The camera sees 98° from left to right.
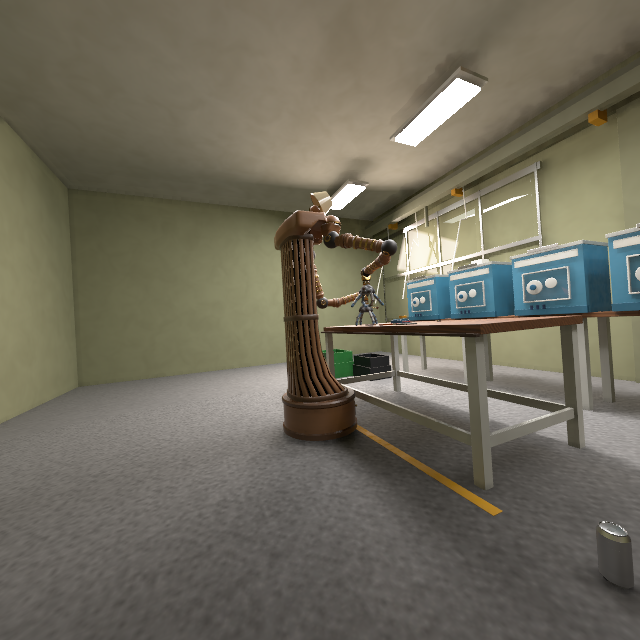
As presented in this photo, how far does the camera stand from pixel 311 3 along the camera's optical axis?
2.263 meters

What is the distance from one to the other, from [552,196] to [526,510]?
13.317ft

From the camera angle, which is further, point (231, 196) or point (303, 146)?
point (231, 196)

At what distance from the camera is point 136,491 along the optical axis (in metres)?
1.508

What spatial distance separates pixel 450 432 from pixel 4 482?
8.752 feet

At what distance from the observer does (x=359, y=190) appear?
4.982 meters

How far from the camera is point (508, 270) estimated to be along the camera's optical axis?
9.870ft

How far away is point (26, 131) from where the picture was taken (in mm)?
3458

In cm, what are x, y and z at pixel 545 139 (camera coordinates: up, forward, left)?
(223.2, 343.8, -278.9)

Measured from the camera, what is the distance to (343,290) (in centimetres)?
693.9

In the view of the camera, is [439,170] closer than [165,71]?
No

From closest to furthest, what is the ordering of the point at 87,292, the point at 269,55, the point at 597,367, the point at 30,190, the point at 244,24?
1. the point at 244,24
2. the point at 269,55
3. the point at 597,367
4. the point at 30,190
5. the point at 87,292

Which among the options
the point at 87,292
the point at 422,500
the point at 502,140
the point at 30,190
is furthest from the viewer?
the point at 87,292

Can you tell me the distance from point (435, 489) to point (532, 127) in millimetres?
4410

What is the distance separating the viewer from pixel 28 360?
136.02 inches

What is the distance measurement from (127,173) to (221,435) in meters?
4.627

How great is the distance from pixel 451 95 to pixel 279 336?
487.5cm

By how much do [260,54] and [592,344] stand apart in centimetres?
482.2

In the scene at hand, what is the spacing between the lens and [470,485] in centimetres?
138.0

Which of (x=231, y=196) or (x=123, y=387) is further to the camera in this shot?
(x=231, y=196)

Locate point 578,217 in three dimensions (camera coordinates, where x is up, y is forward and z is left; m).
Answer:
(1.251, 3.394, -3.156)

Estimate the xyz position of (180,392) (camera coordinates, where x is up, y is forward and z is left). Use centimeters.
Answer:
(-101.0, 387.2, 194.3)

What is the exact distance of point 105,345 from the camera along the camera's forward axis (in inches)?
195.67
